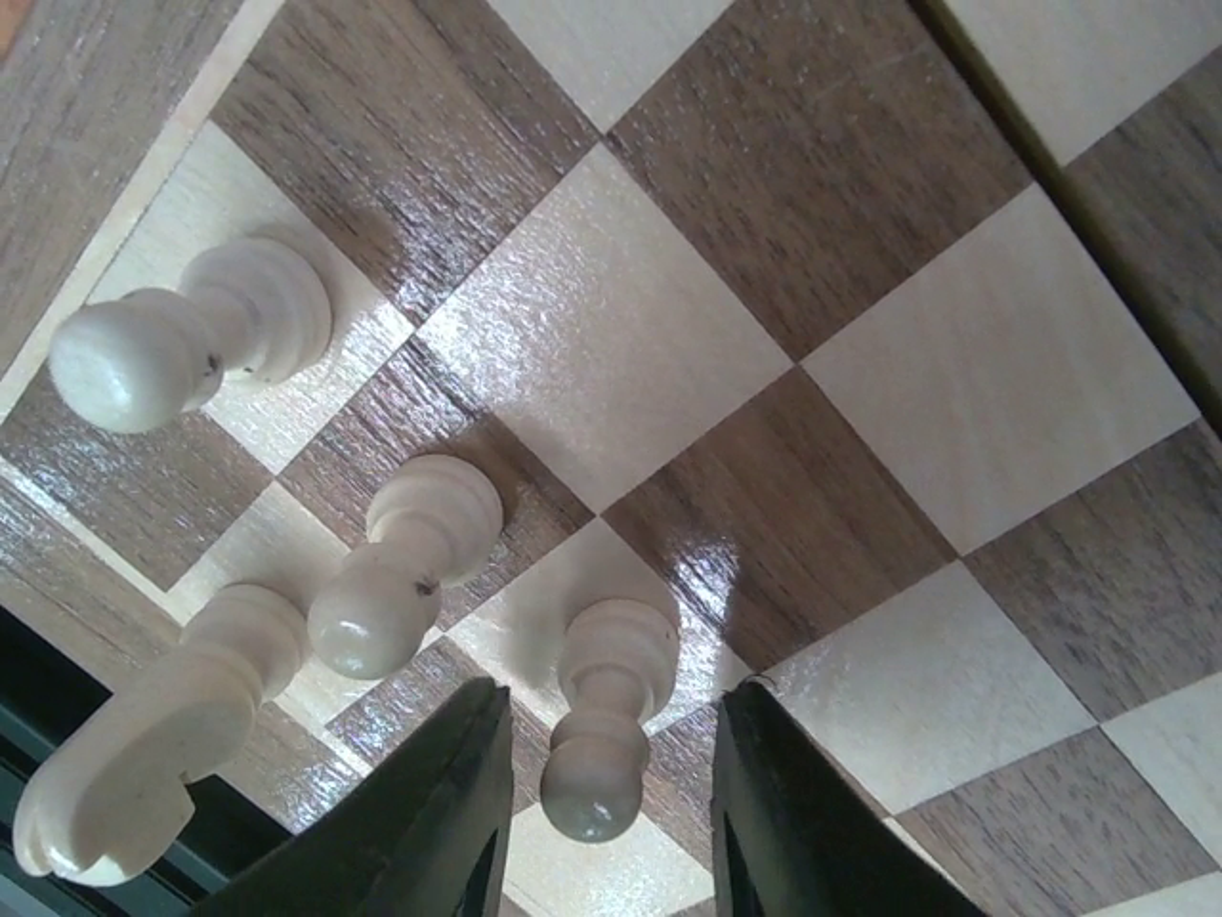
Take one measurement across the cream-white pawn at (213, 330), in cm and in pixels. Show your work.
Physical size: about 2.8 cm
Opposite edges: (63, 399), (319, 282)
Size in the image = sqrt((319 - 63)^2 + (399 - 282)^2) = 281 px
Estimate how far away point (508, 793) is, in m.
0.092
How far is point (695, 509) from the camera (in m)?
0.089
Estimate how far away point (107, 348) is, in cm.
6.1
